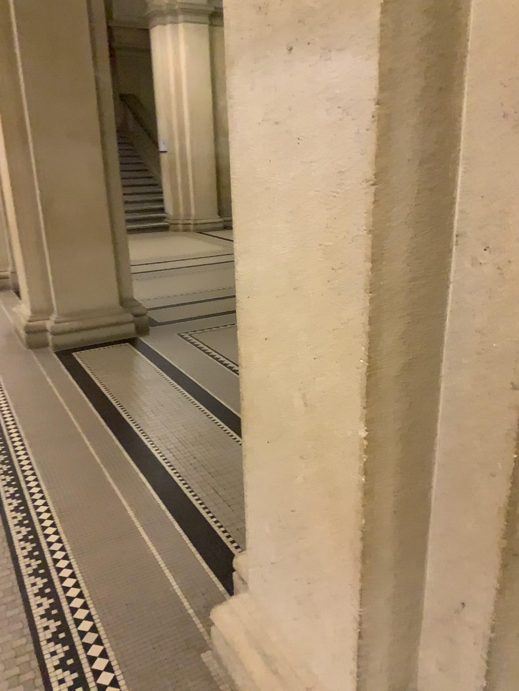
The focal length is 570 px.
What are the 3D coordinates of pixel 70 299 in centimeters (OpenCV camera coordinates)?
(-162, -33, 497)

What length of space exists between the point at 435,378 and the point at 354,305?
25 centimetres

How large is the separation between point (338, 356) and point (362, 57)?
0.52 metres

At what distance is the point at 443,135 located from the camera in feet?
3.26

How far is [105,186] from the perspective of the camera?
15.8ft

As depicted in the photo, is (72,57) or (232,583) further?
(72,57)

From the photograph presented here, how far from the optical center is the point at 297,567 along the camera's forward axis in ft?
4.67

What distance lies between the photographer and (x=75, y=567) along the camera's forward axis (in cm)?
229

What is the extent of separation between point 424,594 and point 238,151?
1.10m

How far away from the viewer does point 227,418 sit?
11.7 feet

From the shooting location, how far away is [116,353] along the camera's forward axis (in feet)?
15.4

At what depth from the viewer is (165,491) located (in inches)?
110

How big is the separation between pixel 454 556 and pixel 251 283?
0.75 m

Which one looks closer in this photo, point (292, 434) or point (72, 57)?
point (292, 434)

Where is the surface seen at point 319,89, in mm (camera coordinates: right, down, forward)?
(107, -441, 1018)

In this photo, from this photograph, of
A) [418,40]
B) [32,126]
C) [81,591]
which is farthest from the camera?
[32,126]

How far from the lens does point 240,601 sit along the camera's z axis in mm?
1769

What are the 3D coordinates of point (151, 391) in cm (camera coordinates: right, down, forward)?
(-74, 37, 396)

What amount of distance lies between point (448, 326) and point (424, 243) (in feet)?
0.59

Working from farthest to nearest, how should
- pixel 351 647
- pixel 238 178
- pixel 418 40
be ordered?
pixel 238 178, pixel 351 647, pixel 418 40

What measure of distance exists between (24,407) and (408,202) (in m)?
3.35

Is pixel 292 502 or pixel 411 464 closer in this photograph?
pixel 411 464

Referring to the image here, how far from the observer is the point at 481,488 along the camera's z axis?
1091 millimetres
